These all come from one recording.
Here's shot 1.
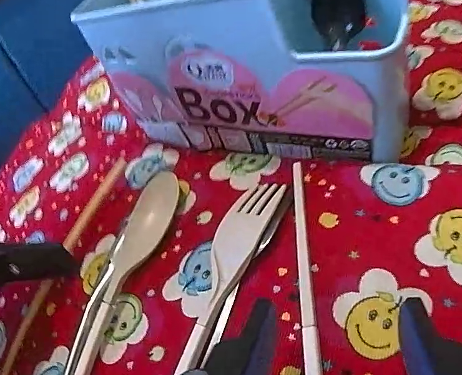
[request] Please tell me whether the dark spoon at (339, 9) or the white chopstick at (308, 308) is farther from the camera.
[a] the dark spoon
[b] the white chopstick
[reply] a
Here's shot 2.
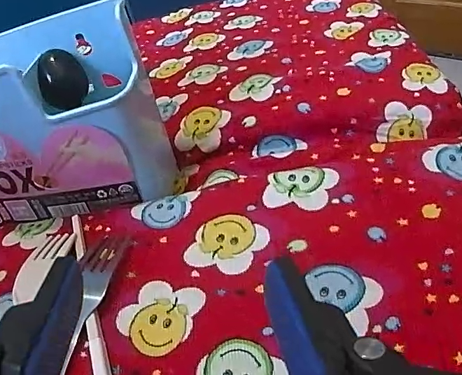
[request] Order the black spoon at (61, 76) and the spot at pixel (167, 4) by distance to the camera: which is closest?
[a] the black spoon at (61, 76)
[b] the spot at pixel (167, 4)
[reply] a
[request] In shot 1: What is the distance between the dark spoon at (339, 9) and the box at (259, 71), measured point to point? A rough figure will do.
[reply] 2 inches
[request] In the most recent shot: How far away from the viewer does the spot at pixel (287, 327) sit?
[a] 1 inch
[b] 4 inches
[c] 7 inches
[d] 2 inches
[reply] b
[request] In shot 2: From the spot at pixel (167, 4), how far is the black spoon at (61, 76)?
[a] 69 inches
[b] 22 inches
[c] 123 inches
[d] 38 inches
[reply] d
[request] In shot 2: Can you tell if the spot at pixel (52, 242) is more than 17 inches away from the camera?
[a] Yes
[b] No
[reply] b
